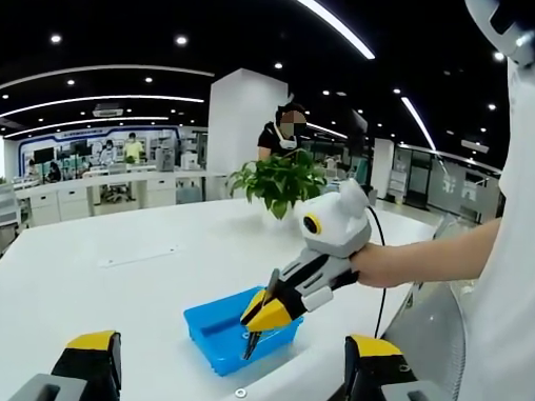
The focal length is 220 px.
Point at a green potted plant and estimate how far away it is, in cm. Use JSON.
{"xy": [284, 181], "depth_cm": 76.5}
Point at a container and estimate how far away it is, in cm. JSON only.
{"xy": [217, 332], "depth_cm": 36.4}
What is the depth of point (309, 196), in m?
0.819
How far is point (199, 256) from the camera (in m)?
0.654
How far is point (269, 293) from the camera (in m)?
0.246
